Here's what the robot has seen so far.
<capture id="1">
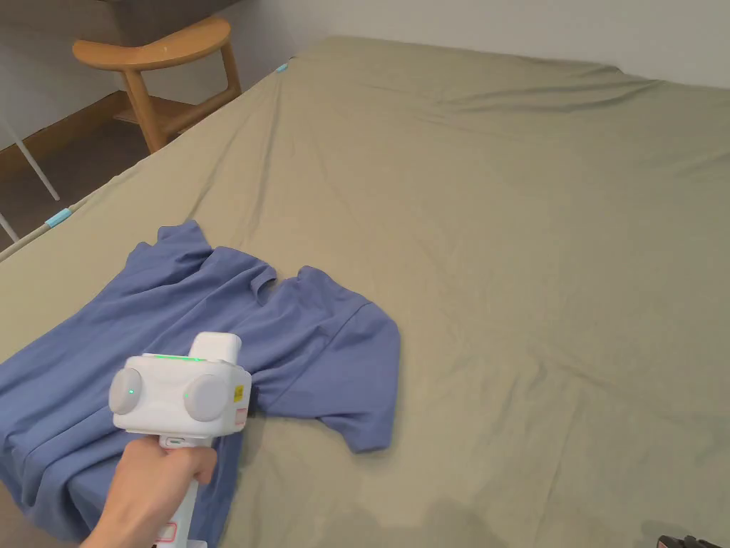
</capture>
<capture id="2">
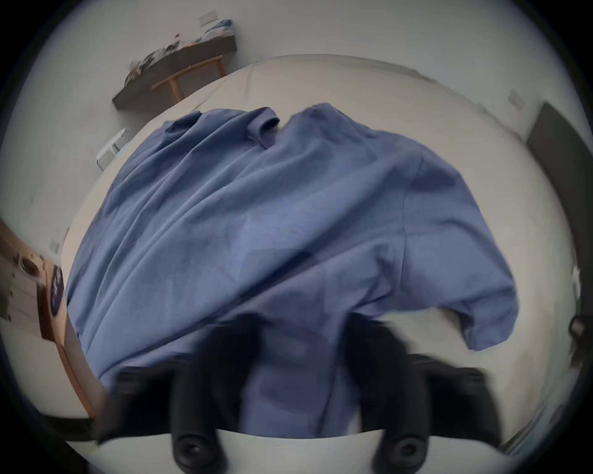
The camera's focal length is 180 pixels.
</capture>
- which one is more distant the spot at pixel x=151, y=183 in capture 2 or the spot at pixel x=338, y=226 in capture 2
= spot at pixel x=151, y=183 in capture 2
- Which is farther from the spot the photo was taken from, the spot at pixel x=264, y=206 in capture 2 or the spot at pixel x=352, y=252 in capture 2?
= spot at pixel x=264, y=206 in capture 2
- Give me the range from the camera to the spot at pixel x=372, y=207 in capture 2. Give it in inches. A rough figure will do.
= 6
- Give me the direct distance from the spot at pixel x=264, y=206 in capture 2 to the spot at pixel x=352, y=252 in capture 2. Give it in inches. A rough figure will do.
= 4
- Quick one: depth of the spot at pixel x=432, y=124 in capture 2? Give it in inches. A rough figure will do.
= 10
